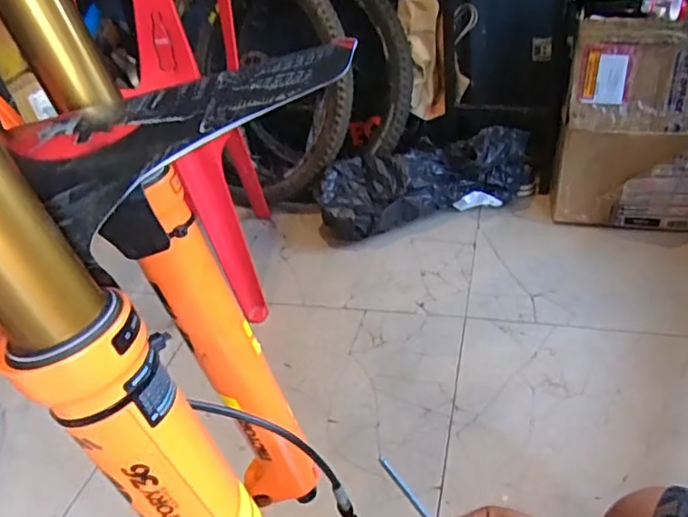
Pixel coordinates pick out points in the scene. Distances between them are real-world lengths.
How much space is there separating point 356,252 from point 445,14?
749 mm

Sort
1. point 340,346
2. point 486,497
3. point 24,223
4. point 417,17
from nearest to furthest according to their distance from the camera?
point 24,223
point 486,497
point 340,346
point 417,17

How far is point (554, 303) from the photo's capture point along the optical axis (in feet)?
3.893

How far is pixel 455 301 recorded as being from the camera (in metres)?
1.243

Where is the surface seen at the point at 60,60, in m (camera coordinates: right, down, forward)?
(-0.151, -0.107, 0.315)

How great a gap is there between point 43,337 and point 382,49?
1369mm

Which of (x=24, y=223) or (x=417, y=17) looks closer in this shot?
(x=24, y=223)

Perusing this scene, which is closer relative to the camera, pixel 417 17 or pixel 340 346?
pixel 340 346

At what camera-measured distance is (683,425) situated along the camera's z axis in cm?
90.2

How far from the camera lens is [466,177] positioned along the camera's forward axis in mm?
1428

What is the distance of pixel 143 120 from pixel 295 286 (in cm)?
113.0

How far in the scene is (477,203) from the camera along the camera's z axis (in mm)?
1484

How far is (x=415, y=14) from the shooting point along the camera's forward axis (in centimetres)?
152.5

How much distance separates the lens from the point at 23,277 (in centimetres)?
21.8

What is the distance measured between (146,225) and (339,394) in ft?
2.556

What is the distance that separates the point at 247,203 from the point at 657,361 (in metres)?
1.138

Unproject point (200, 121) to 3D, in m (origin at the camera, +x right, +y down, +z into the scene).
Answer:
(-0.059, -0.057, 0.237)

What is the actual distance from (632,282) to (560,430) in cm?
46.4

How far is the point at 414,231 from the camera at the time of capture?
145.3cm

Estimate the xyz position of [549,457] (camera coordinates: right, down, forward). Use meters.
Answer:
(0.343, 0.330, 0.907)

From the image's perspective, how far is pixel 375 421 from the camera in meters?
1.013

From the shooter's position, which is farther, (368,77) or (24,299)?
(368,77)

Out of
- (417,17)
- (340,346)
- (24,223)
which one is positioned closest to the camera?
(24,223)
